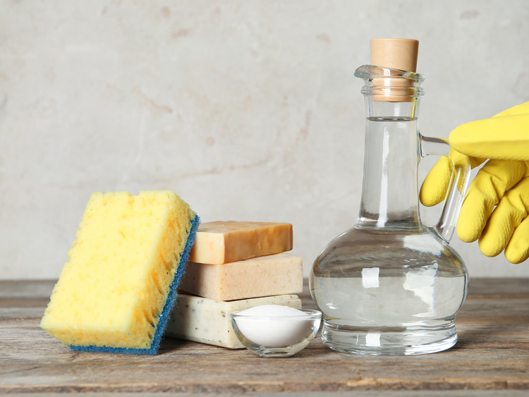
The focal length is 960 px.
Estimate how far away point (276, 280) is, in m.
0.651
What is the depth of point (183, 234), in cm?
63.1
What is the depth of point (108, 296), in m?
0.611
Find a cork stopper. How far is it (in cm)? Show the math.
Position in the image: (393, 60)
Edge pixels: (391, 101), (396, 39)
Size in the image = √((396 - 391)² + (101 - 39)²) = 62 px
Actual size ≈ 4.0 cm
Depth = focal length · actual size / size in the image = 960 · 4.0 / 62 = 61.9 cm
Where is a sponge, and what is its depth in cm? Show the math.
Position in the image: (123, 273)
Edge pixels: (80, 349), (166, 191)
Size in the image = √((166 - 80)² + (349 - 191)²) = 180 px
Actual size ≈ 11.6 cm
Depth = focal length · actual size / size in the image = 960 · 11.6 / 180 = 61.9 cm
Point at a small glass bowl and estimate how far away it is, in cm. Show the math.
Position in the image: (276, 332)
Edge pixels: (235, 333), (317, 331)
Size in the image = √((317 - 235)² + (333 - 331)²) = 82 px
Actual size ≈ 5.1 cm
Depth = focal length · actual size / size in the image = 960 · 5.1 / 82 = 59.7 cm
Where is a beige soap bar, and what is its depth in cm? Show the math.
Position in the image: (215, 317)
Edge pixels: (167, 327), (300, 302)
Size in the image = √((300 - 167)² + (327 - 302)²) = 135 px
Actual size ≈ 9.0 cm
Depth = focal length · actual size / size in the image = 960 · 9.0 / 135 = 64.0 cm
